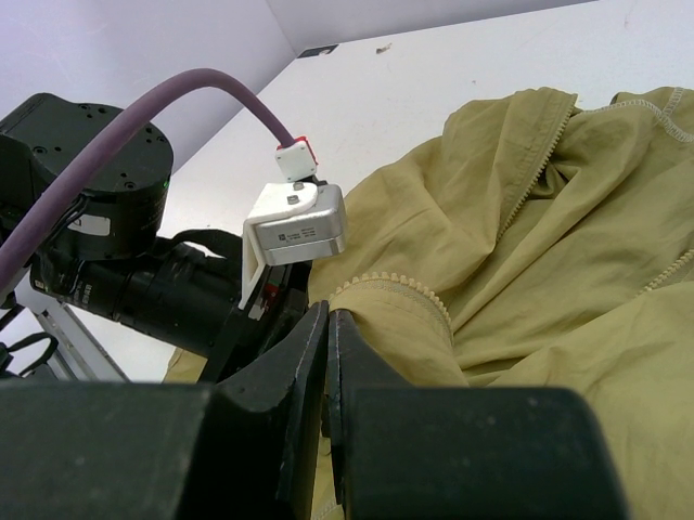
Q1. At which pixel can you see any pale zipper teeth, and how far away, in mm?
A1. (537, 177), 333 mm

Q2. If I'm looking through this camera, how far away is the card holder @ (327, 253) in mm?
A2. I'd need a view that shows the card holder, and this one doesn't.

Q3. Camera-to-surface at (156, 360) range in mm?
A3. approximately 462 mm

